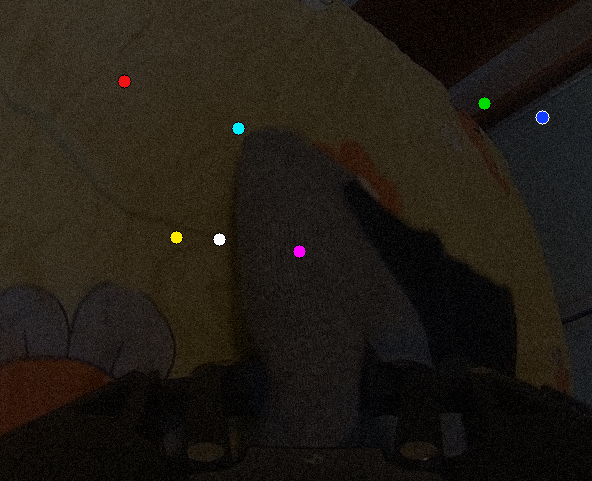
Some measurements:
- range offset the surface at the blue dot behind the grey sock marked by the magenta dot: 0.878 metres
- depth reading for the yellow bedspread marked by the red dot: 0.166 metres
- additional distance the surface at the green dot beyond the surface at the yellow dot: 1.810 metres
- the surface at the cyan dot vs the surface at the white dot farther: the surface at the cyan dot
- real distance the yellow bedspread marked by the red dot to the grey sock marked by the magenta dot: 0.132 metres
